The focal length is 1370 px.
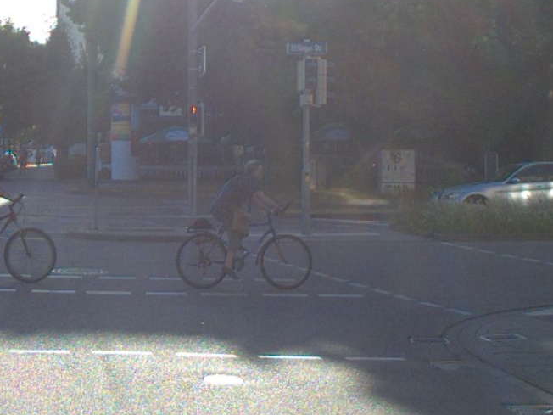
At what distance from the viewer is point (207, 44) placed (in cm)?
4586

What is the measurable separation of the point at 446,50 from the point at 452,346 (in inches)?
1287

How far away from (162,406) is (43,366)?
1.68 m

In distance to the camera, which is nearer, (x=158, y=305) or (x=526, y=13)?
(x=158, y=305)

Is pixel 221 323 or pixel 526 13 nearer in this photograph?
pixel 221 323

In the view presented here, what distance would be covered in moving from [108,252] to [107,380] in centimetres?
1215

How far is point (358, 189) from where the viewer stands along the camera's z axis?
49031 mm

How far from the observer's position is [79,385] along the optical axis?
963 cm

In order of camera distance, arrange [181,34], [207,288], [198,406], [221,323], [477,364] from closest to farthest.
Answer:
[198,406], [477,364], [221,323], [207,288], [181,34]

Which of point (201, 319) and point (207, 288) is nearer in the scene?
point (201, 319)

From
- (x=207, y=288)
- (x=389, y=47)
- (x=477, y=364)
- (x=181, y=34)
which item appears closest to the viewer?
(x=477, y=364)

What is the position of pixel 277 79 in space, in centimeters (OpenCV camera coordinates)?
(3, -389, 4401)

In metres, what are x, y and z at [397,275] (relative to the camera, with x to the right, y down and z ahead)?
(1.61, 0.87, 19.04)

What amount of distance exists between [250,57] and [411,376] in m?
34.4

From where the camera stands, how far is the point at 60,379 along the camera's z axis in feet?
31.8

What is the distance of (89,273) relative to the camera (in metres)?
18.5

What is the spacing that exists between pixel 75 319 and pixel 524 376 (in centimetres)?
464

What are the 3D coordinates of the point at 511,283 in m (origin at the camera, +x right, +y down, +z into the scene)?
(3.02, 0.92, 18.38)

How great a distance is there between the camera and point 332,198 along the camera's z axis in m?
46.8

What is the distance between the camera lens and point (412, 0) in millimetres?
42549

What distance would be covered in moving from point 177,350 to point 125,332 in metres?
1.21

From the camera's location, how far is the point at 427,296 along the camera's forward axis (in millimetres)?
16645

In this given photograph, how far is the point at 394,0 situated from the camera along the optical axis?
137 feet
